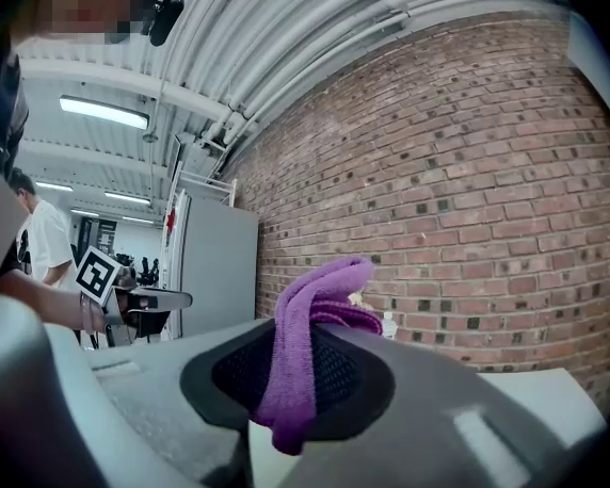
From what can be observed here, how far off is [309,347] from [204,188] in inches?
69.25

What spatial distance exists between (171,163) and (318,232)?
108.51 inches

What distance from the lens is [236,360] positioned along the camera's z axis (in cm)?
5.6

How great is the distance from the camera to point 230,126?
1.403 metres

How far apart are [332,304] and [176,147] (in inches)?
105.42

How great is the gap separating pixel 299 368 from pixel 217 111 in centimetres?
217.6

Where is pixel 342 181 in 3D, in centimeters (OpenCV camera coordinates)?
(19.6, -31.7, 78.2)

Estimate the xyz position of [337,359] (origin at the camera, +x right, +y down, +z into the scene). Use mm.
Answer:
(16, 54, 65)

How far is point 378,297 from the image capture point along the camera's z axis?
615 millimetres

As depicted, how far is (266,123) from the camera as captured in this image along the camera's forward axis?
144.9 cm

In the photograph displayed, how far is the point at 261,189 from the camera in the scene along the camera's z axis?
4.294 feet

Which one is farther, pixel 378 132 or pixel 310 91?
pixel 310 91

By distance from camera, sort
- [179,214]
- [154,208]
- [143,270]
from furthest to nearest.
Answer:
[143,270]
[154,208]
[179,214]

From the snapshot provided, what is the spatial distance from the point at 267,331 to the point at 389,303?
2.095 feet

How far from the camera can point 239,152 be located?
6.097 feet

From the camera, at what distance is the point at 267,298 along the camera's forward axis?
109.5cm

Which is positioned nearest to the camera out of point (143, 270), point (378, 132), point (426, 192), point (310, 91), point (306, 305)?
point (306, 305)

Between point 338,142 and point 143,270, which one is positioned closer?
point 338,142

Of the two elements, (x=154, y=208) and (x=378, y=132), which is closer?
(x=378, y=132)

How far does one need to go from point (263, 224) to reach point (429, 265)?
1.074 meters

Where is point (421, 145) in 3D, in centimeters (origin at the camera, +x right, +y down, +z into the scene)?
(49.3, -40.3, 53.0)

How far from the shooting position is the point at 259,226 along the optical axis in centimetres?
126.4

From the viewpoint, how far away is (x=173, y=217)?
0.852 m
